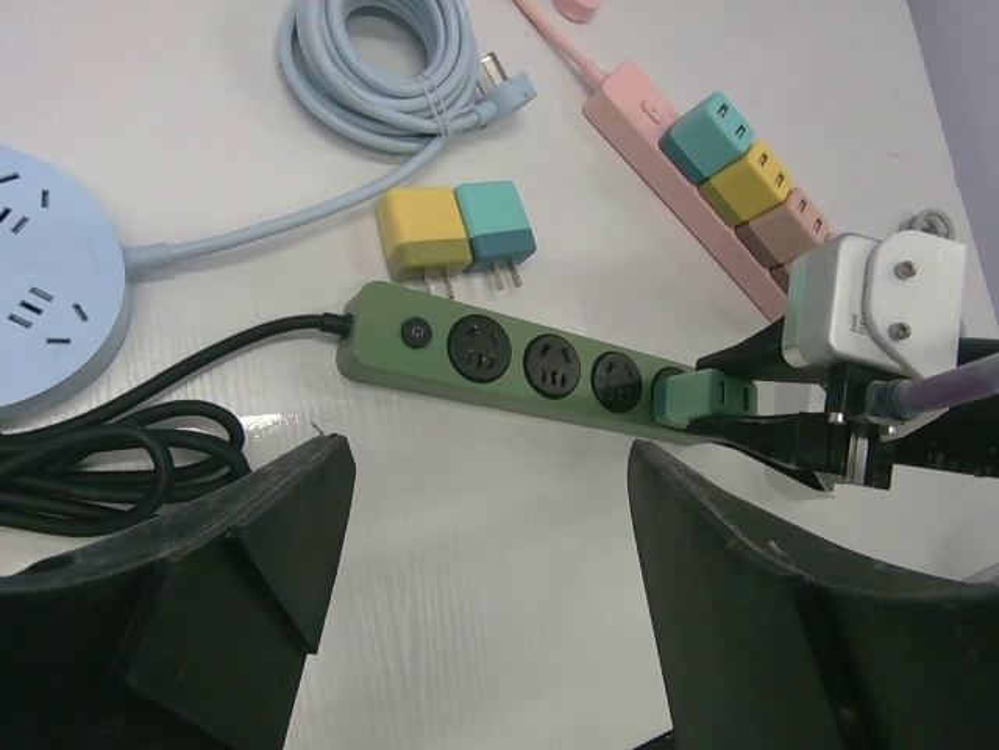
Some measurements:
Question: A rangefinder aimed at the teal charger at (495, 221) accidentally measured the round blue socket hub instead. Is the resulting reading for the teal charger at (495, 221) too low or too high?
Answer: too low

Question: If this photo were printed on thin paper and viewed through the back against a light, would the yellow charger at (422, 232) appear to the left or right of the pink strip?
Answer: right

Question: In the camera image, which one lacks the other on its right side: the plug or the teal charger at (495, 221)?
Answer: the plug

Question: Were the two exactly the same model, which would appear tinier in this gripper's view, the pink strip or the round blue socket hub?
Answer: the pink strip

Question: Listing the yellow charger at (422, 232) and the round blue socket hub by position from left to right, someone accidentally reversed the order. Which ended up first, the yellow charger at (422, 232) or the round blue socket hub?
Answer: the yellow charger

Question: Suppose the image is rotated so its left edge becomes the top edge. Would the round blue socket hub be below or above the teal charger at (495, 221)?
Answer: above

